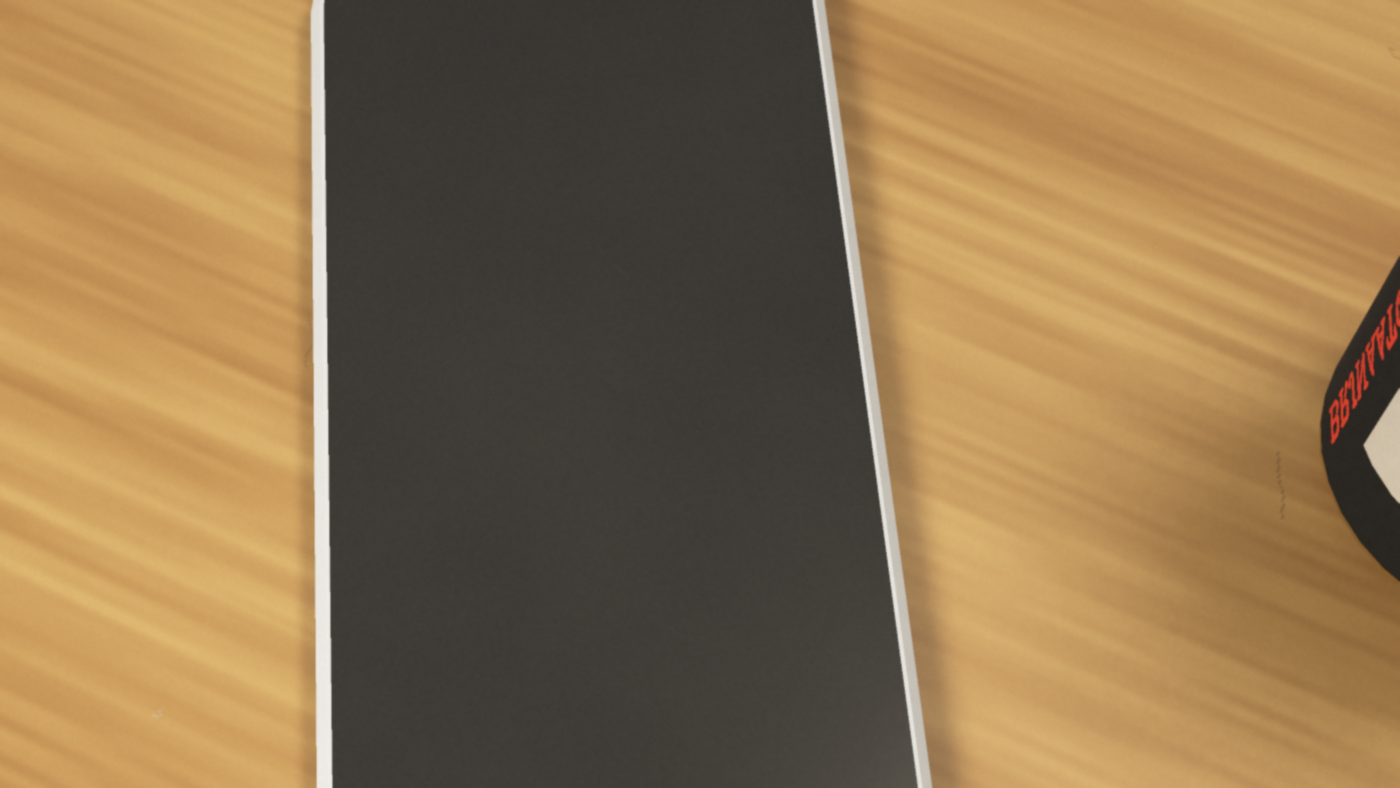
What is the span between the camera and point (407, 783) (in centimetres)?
28.7

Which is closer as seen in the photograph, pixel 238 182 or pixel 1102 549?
pixel 1102 549

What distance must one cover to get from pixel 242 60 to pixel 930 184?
0.104 m

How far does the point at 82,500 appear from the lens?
312 mm

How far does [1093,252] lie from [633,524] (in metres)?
0.082

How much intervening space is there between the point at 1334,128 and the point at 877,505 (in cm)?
9.9

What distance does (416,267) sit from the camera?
322 millimetres

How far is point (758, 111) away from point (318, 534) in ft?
0.293

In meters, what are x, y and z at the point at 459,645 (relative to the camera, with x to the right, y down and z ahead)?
(-0.031, 0.032, 0.296)

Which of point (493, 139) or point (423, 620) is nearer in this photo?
point (423, 620)

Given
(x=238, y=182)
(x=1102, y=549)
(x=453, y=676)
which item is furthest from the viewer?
(x=238, y=182)

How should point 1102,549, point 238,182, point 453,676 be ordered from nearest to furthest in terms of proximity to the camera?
1. point 453,676
2. point 1102,549
3. point 238,182

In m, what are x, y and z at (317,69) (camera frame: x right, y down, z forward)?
(-0.056, -0.047, 0.338)

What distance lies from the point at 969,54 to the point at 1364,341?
8.2 cm

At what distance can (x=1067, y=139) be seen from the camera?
0.346 m

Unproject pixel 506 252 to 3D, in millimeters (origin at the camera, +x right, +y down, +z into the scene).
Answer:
(-27, -20, 323)

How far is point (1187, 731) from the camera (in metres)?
0.302

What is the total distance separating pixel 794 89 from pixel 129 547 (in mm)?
114

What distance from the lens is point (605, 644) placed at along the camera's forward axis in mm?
296

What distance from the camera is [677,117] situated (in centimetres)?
33.5

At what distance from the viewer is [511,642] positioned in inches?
11.65

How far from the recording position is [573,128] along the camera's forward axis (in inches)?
13.13
